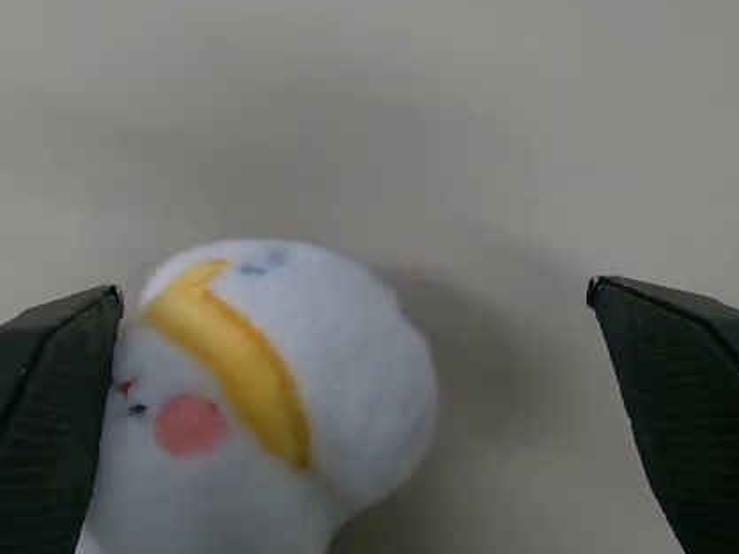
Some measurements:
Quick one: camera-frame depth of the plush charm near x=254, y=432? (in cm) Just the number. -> 9.0
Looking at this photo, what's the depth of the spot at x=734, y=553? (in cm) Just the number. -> 7.7
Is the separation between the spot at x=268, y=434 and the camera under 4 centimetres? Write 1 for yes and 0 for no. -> 0
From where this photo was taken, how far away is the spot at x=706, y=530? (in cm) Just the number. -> 8.1
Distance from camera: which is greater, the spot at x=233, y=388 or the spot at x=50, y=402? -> spot at x=233, y=388
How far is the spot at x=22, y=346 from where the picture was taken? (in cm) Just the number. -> 7.1
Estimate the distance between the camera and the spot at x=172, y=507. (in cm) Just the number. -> 8.6
